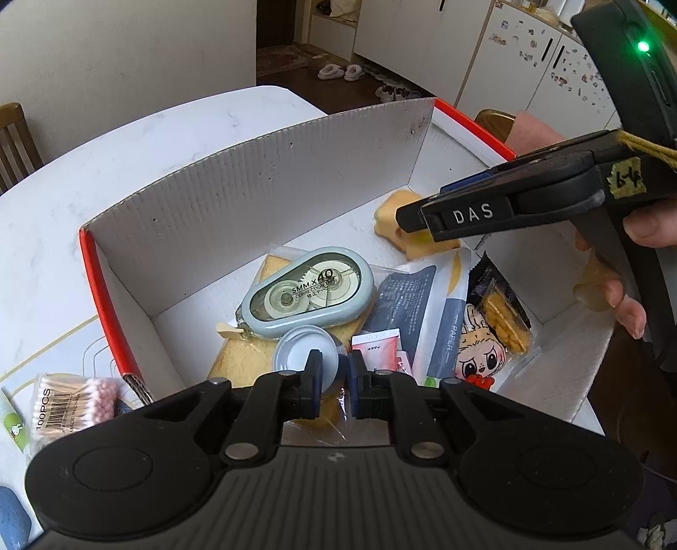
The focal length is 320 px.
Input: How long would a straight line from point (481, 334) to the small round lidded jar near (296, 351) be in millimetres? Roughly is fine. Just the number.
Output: 128
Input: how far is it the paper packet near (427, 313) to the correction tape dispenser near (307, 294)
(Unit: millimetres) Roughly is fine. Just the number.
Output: 71
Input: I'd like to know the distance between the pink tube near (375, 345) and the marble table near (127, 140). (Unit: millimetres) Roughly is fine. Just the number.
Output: 401
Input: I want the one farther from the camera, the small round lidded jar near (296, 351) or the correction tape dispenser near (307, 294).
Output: correction tape dispenser
